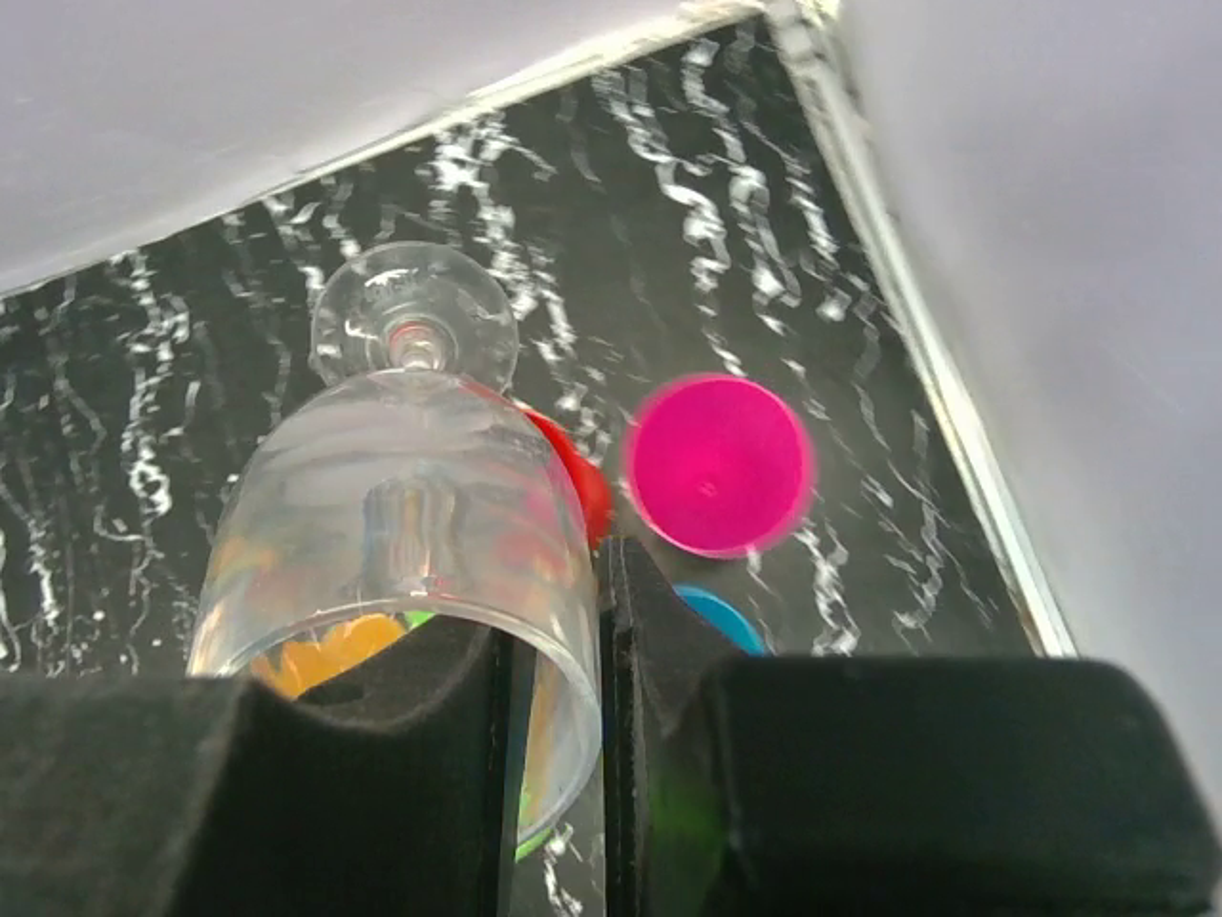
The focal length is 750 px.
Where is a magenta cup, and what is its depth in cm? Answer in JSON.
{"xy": [718, 457], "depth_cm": 39.4}
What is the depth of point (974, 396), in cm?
49.8
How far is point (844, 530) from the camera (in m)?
0.496
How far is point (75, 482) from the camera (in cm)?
54.3
